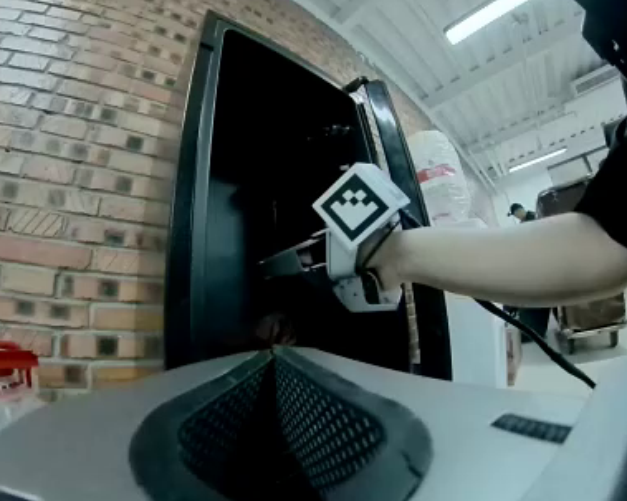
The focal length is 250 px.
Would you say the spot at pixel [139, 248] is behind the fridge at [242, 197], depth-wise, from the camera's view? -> no
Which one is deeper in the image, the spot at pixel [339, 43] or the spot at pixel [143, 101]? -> The spot at pixel [339, 43], by depth.
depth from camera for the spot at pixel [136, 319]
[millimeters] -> 439 millimetres.
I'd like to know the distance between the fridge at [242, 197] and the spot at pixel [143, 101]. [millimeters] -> 386 millimetres
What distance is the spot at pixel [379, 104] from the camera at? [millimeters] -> 461 millimetres, roughly.
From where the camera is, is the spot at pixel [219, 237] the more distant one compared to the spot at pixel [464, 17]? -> no
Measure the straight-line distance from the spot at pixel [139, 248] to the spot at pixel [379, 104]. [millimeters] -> It comes to 598 millimetres.
